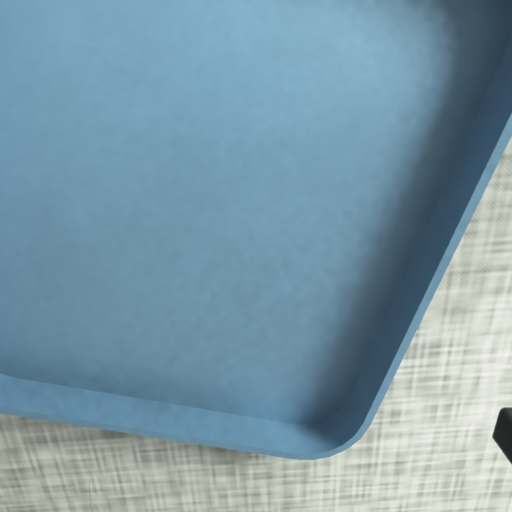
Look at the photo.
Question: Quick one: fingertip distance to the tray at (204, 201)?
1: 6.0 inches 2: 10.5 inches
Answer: 1: 6.0 inches

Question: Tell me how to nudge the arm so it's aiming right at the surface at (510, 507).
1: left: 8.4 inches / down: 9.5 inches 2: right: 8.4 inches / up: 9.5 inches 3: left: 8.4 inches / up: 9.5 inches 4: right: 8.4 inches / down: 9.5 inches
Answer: 4: right: 8.4 inches / down: 9.5 inches

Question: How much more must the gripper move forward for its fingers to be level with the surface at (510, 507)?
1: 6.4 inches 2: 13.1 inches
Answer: 1: 6.4 inches

